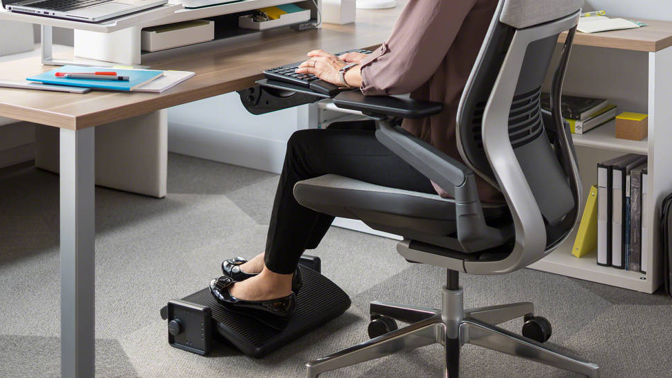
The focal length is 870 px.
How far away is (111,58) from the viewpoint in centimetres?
205

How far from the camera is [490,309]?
2139 mm

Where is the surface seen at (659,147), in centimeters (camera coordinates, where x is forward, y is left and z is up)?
(249, -93, 12)

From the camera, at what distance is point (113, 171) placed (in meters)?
3.44

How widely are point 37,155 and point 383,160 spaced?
2.32 metres

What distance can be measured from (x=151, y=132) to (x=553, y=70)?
1483 mm

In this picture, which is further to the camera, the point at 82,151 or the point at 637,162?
the point at 637,162

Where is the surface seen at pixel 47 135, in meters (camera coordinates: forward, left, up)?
(3.60, 1.20, 0.22)

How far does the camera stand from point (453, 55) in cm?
166

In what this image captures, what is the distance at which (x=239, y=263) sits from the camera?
229 cm

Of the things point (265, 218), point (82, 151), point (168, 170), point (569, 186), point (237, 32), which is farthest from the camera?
point (168, 170)

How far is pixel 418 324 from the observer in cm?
201

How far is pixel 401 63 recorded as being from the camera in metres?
1.64

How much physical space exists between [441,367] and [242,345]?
0.50 m

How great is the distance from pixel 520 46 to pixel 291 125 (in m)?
2.10

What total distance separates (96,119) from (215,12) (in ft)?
2.34

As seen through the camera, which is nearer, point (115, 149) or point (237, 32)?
point (237, 32)

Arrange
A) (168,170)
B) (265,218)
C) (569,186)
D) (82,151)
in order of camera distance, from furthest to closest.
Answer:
(168,170), (265,218), (569,186), (82,151)

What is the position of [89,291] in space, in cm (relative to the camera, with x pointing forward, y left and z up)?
(167, 47, -20)

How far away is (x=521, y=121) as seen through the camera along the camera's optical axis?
1.72m

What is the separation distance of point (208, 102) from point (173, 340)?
5.91 ft

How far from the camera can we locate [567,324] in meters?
2.37
